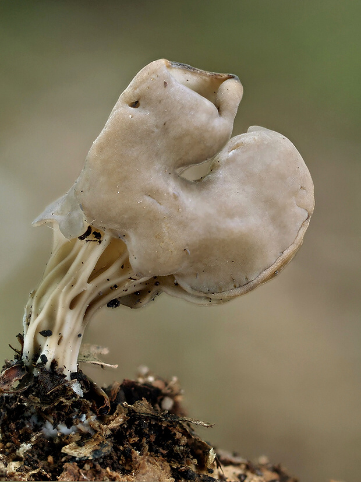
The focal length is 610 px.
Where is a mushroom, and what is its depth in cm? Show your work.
Position in the image: (167, 208)
Edge pixels: (23, 348), (261, 127)
Span in pixels = sqrt((261 - 23)^2 + (348 - 127)^2) = 325 px
True span ≈ 4.4 cm
Distance = focal length * true span / span in pixels = 610 * 4.4 / 325 = 8.3 cm
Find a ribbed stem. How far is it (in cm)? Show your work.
Position in the image: (74, 295)
Edge pixels: (31, 364), (110, 236)
Span in pixels = sqrt((110 - 31)^2 + (364 - 236)^2) = 150 px
True span ≈ 2.2 cm
Distance = focal length * true span / span in pixels = 610 * 2.2 / 150 = 8.9 cm
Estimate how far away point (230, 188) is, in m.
0.083
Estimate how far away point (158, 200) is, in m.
0.079
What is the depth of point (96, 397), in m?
0.090
